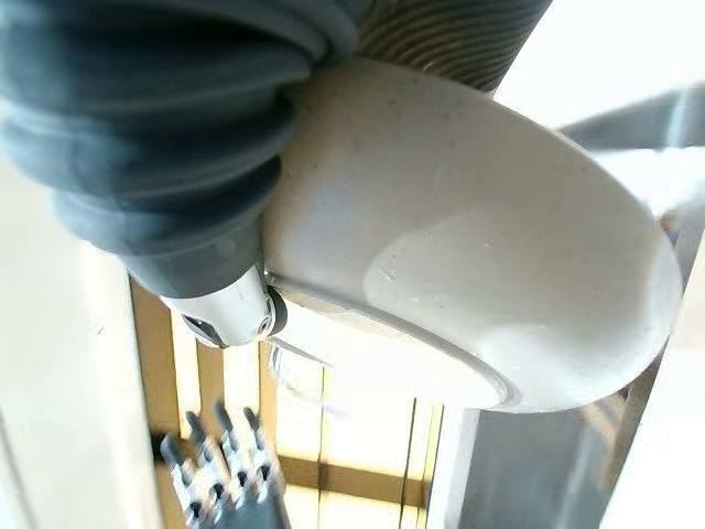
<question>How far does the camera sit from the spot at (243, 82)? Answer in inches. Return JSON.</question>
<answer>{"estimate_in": 2.2}</answer>
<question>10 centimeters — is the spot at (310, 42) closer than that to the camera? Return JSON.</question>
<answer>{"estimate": true}</answer>
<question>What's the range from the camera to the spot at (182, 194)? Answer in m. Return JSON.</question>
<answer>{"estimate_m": 0.067}</answer>
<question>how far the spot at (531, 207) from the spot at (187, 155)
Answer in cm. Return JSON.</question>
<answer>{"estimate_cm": 7.1}</answer>
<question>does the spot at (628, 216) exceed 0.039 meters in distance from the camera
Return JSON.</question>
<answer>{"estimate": true}</answer>
